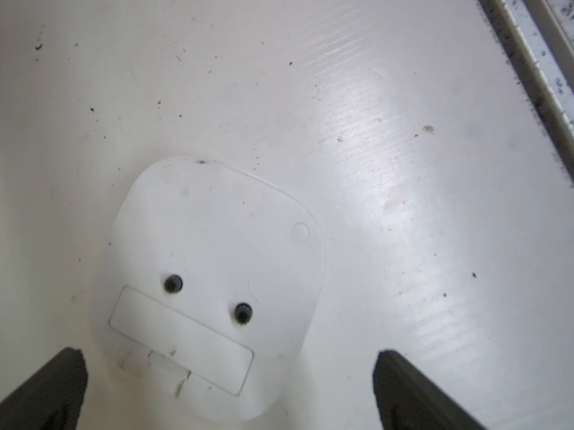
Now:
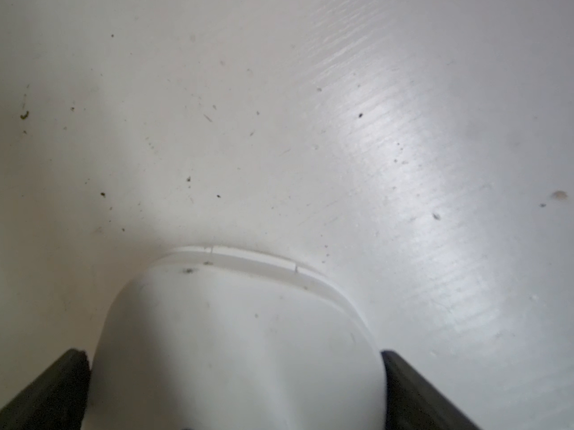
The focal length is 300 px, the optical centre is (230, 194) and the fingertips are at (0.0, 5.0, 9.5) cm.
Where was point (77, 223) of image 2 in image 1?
[69, 130]
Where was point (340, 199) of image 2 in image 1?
[271, 123]
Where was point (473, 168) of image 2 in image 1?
[369, 106]
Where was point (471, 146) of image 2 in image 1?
[368, 91]
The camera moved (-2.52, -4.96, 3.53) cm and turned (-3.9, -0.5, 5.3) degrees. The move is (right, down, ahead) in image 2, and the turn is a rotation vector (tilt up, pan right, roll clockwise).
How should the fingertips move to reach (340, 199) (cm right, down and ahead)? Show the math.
Same point in image 1: (271, 123)
Lens distortion: small
Corrected for the turn = (271, 123) rotated by (3.9, 0.5, -5.3) degrees = (267, 97)
Shift in y = 97 - 199 = -102 px
Pixels from centre = 97 - 194 = -97 px
Depth = (focal length × move down - pixels from centre × move ahead) / shift = (300 × (-4.96) - (-97) × 3.53) / (-102) = (-1488 - (-342.41)) / (-102) = -1145.59 / (-102) = 11.2 cm
Right of the camera = (x - centre x) × depth / focal length = (340 - 230) × 11.2 / 300 = 4.1 cm
Down from the camera = (y - centre y) × depth / focal length = (199 - 194) × 11.2 / 300 = 0.2 cm
From the fingertips = (right, down, depth) - fingertips = (4.1, 0.2, 11.2) - (0.0, 5.0, 9.5) = (4.1, -4.8, 1.7) cm
If I closed now, would that point be between the fingertips? no
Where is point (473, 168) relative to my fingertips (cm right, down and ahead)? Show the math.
Same point in image 1: (369, 106)
Lens distortion: small
Corrected for the turn = (369, 106) rotated by (3.9, 0.5, -5.3) degrees = (366, 70)
Shift in x = 366 - 473 = -107 px
Pixels from centre = 366 - 230 = 136 px
Depth = (focal length × move right - pixels from centre × move ahead) / shift = (300 × (-2.52) - 136 × 3.53) / (-107) = (-756 - 480.08) / (-107) = -1236.08 / (-107) = 11.6 cm
Right of the camera = (x - centre x) × depth / focal length = (473 - 230) × 11.6 / 300 = 9.4 cm
Down from the camera = (y - centre y) × depth / focal length = (168 - 194) × 11.6 / 300 = -1.0 cm
From the fingertips = (right, down, depth) - fingertips = (9.4, -1.0, 11.6) - (0.0, 5.0, 9.5) = (9.4, -6.0, 2.1) cm
If I closed now, would that point be between the fingertips? no
